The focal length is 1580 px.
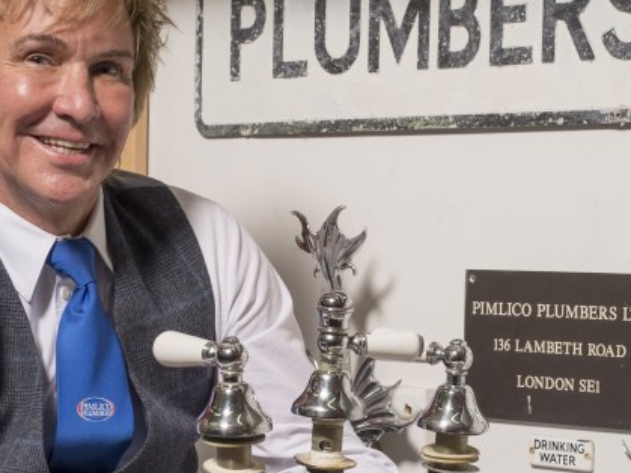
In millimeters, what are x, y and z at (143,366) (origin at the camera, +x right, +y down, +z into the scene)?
(-170, 130, 1581)

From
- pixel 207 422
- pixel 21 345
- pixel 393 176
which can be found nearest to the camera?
pixel 207 422

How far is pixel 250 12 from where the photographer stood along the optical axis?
188 cm

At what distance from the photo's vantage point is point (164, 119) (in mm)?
1989

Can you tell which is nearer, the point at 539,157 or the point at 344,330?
the point at 344,330

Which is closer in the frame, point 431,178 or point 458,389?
point 458,389

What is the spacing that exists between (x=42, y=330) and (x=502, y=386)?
47 centimetres

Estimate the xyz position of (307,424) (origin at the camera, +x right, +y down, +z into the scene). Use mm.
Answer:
(-8, 198, 1671)

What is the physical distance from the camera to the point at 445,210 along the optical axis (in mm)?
1712

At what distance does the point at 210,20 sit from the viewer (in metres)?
1.93

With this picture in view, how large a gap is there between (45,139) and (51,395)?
0.81 ft

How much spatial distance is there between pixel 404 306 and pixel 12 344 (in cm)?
46

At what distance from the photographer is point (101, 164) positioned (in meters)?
1.58

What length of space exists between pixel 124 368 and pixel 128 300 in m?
0.07

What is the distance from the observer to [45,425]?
4.96ft

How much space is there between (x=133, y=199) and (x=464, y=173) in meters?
0.36

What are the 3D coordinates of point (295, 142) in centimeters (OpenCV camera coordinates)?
(-2, -11, 185)

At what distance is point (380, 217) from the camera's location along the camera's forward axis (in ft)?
5.81

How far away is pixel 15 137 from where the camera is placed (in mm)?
1551

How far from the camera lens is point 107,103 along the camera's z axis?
1.58 m

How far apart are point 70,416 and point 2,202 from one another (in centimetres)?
22

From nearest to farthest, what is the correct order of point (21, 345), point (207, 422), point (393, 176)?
point (207, 422) → point (21, 345) → point (393, 176)

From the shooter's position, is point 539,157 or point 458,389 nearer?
point 458,389
